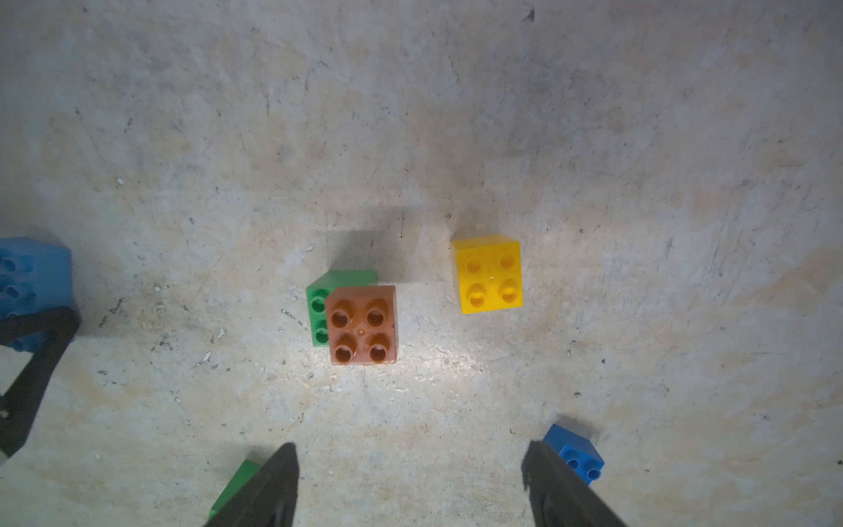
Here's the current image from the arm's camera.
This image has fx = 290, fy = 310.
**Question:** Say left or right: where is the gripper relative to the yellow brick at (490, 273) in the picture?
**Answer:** left

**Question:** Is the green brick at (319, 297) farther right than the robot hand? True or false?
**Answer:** false

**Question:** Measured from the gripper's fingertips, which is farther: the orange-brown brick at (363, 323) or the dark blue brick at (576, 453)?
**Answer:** dark blue brick

